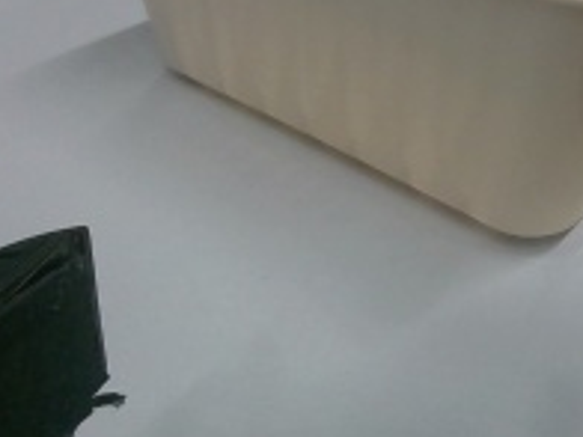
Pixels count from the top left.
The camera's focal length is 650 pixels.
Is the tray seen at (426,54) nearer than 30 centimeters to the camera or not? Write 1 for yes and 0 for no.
1

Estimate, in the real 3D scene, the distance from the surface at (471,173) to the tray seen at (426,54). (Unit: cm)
Around 4.3 centimeters.

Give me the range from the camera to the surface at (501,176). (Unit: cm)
I'd estimate 20.3 centimeters.

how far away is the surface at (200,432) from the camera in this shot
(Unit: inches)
Roughly 6.9 inches from the viewpoint.

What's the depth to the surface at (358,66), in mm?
I'd estimate 219 millimeters.

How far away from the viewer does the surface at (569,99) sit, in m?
Approximately 0.172 meters.

